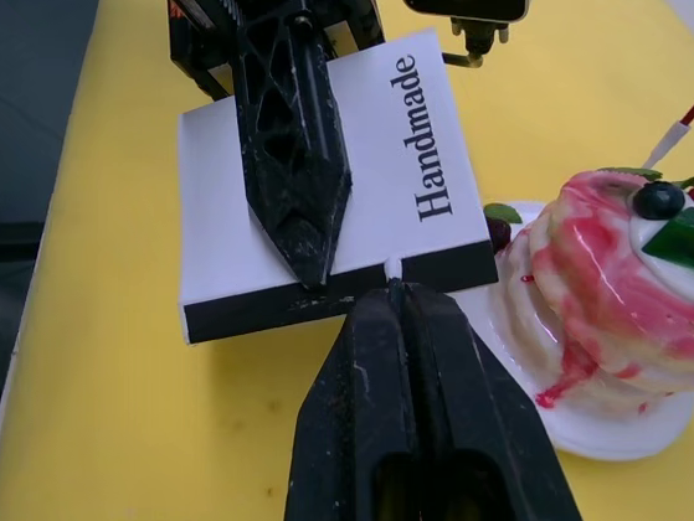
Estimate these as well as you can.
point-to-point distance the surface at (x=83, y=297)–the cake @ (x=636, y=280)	7.6 in
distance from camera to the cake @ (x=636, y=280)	5.8 in
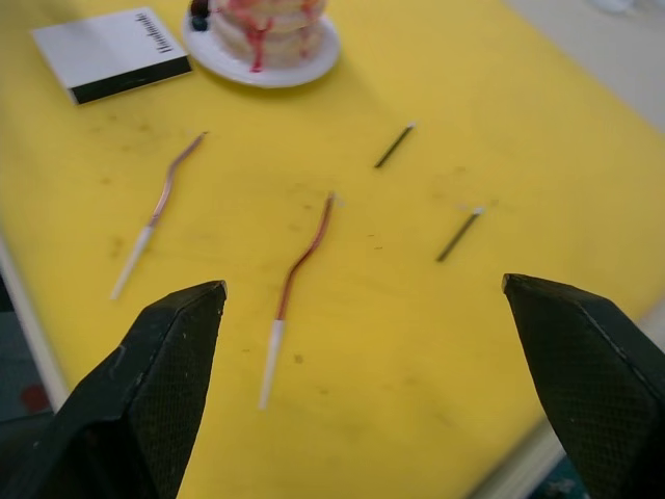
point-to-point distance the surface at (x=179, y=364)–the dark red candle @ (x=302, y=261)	7.0 in
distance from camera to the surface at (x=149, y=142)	10.6 in
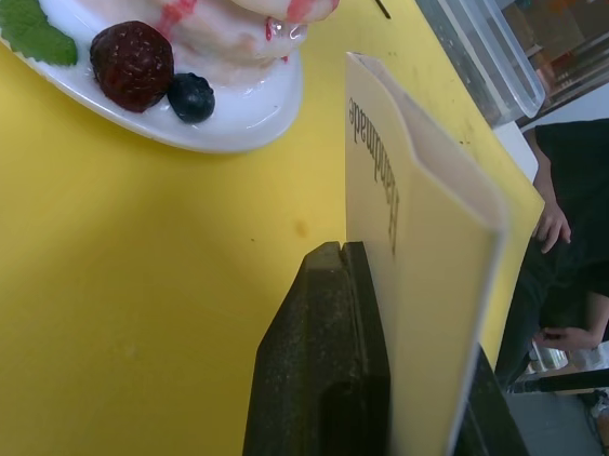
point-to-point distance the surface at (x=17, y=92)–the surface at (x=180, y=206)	1.9 in
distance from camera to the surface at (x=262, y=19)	4.6 in
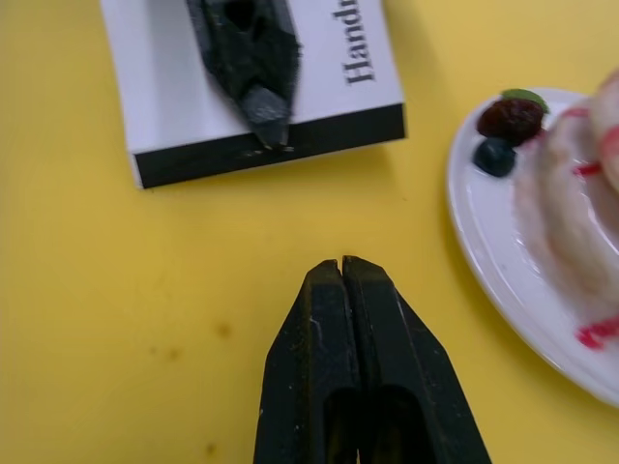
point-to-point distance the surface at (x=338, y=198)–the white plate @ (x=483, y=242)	1.9 in
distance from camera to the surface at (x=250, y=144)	4.5 in
